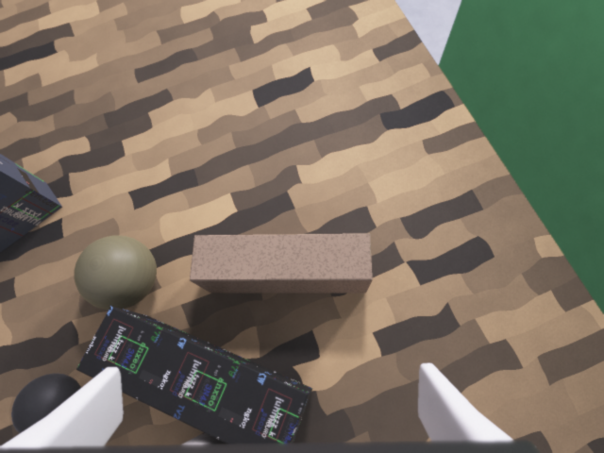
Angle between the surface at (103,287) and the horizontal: 37 deg
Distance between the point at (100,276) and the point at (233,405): 5 in
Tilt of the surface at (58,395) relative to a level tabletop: 51 deg
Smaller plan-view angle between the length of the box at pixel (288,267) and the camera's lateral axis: 1 deg
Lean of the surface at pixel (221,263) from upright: 90 deg
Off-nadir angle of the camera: 20 deg
